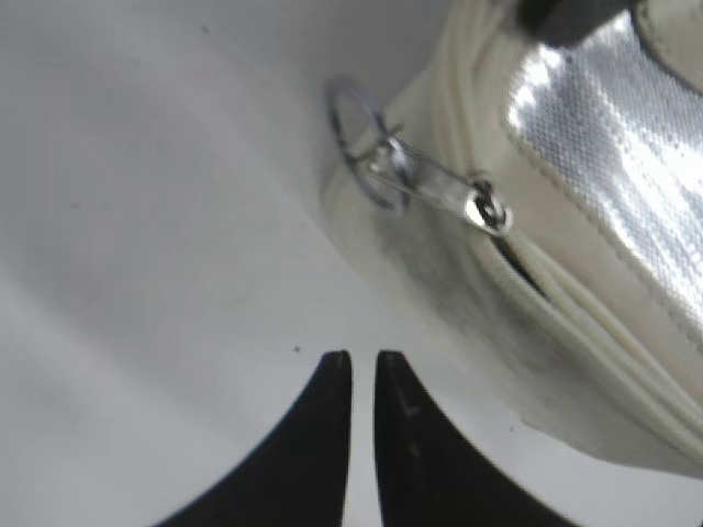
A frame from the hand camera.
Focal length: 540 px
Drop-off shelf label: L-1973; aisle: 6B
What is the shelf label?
The shelf label is L-1973.

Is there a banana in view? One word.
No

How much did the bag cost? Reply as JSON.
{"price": null, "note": "can't tell from the photo"}

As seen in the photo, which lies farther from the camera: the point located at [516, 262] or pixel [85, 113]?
pixel [85, 113]

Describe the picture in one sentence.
A pale bag or pouch with a shiny silver panel and a metal pull with a ring lies on a light surface, with two dark gripper fingers at the bottom edge.

